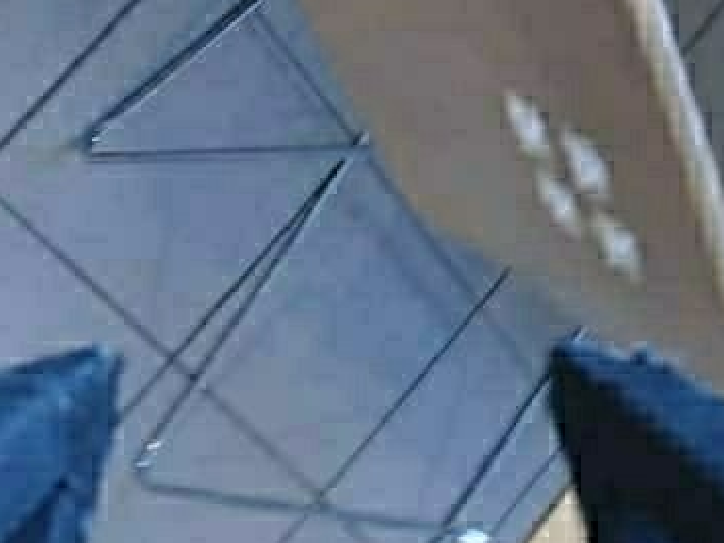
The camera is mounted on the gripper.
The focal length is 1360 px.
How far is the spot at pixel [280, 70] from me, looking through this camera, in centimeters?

It's about 128.3 cm away.

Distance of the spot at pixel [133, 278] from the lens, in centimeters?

126.0 cm or so.

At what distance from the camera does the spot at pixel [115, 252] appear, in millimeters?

Roughly 1248 mm from the viewpoint.

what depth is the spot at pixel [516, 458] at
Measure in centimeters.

164.2 cm, roughly.

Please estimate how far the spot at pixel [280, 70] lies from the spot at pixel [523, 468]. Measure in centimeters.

They're about 62.8 cm apart.

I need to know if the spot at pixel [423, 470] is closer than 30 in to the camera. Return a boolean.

False

